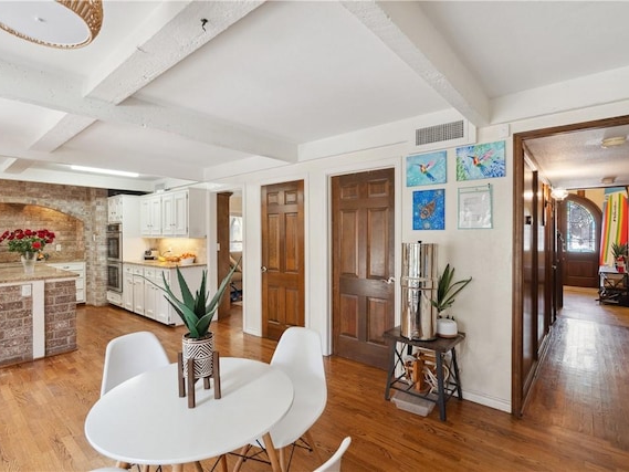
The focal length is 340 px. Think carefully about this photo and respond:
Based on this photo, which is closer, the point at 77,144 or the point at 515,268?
the point at 515,268

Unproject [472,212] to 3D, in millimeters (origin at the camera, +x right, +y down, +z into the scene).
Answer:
(1284, -189, 2835)

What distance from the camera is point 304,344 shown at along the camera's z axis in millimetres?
2159

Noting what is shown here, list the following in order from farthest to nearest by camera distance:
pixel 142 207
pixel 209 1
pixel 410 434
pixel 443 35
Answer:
pixel 142 207 > pixel 410 434 > pixel 443 35 > pixel 209 1

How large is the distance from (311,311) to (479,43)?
298 centimetres

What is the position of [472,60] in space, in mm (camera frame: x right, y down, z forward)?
(968, -1079, 2137)

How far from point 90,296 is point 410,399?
6.48m

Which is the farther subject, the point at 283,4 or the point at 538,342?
the point at 538,342

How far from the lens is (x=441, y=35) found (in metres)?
1.86

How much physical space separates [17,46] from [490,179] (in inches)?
128

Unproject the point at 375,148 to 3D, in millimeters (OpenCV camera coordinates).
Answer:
(593, -858, 3390)

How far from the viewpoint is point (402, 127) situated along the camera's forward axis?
3170mm

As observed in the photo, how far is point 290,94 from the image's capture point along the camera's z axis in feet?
8.39

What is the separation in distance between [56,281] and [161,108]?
2.67 meters

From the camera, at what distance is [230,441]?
47.1 inches

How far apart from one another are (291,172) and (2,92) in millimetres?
2672

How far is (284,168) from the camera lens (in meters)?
4.23

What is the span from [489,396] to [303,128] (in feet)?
9.35

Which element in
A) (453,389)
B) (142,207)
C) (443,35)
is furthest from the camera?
(142,207)

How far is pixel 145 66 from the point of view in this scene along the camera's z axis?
1854 mm

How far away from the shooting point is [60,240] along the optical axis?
6545 millimetres

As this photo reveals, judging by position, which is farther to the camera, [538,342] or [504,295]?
[538,342]

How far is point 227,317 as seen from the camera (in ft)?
18.6
